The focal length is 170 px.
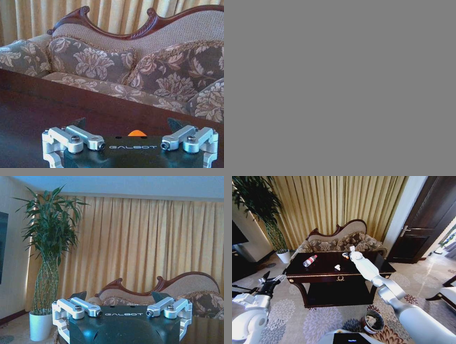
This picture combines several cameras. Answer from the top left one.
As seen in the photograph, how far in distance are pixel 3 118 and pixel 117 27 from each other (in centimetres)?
186.6

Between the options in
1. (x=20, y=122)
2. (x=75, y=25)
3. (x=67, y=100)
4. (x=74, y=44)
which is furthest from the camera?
(x=75, y=25)

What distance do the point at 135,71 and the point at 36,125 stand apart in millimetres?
1077

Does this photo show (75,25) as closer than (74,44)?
No

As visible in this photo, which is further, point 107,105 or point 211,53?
point 211,53

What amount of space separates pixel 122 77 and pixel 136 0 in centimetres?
99.6

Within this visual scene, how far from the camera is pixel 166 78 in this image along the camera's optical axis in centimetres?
123.5

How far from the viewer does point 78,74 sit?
4.516 ft

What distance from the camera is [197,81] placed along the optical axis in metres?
1.20

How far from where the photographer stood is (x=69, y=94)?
393 millimetres

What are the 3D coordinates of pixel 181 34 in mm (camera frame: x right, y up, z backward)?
(553, 397, -1349)

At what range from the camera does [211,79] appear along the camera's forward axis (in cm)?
116.9

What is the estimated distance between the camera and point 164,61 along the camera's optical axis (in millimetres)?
1237

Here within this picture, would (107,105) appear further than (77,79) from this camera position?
No

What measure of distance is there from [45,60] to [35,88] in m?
1.03

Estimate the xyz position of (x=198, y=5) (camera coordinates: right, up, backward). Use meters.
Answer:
(0.919, 0.839, -1.777)

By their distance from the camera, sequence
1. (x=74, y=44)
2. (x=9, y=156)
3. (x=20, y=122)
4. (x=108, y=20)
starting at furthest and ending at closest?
(x=108, y=20) → (x=74, y=44) → (x=20, y=122) → (x=9, y=156)

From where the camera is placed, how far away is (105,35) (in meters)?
1.53

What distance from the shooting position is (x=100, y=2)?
194.3 centimetres

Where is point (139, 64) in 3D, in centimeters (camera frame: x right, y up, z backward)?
(20.8, 15.0, -130.3)

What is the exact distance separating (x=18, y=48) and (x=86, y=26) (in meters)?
0.59

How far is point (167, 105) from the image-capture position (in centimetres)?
115.5

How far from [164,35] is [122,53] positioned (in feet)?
1.25
